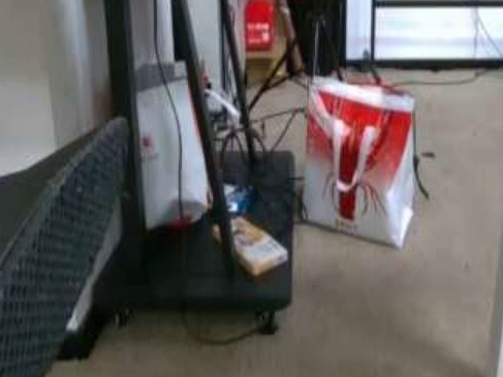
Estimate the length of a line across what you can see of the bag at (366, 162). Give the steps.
True span ≈ 29.2 cm
Edges: (306, 160), (412, 164)
Span in pixels = sqrt((412 - 306)^2 + (164 - 160)^2) = 106 px
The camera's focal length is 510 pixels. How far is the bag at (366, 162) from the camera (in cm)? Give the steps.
Depth = focal length * true span / span in pixels = 510 * 29.2 / 106 = 140.5 cm
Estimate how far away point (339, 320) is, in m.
1.13
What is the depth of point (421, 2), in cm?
271.6
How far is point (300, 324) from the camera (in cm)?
111.5
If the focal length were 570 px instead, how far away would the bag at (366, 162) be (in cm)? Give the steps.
Depth = focal length * true span / span in pixels = 570 * 29.2 / 106 = 157.0 cm
